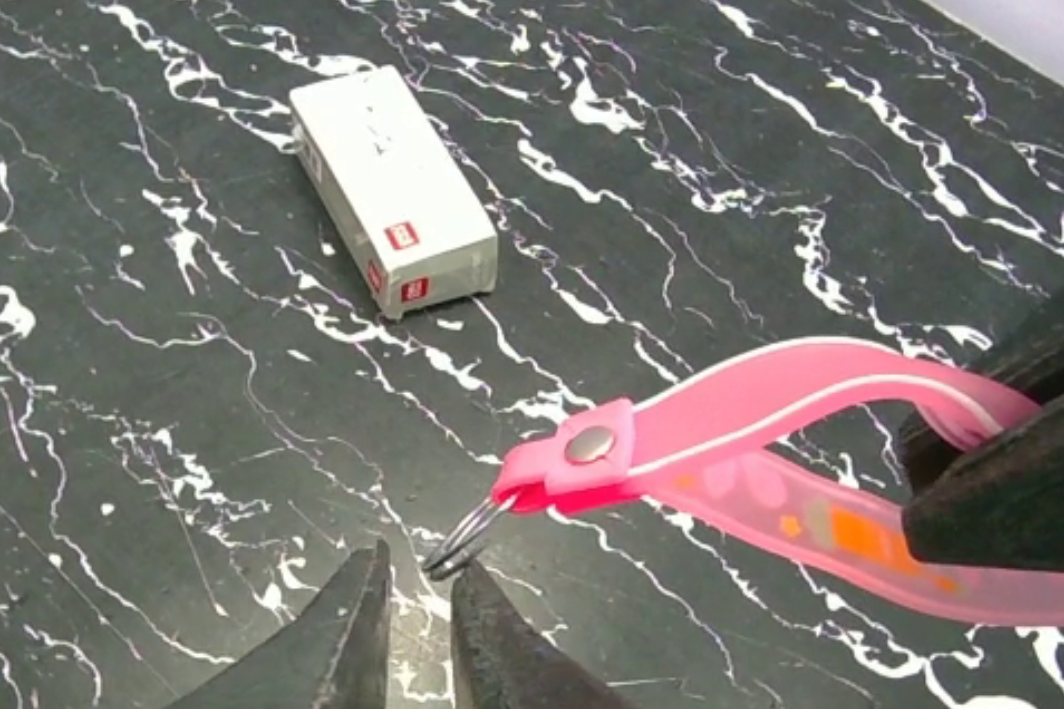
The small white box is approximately 5.9 centimetres in width.
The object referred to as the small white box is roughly 11.8 centimetres long.
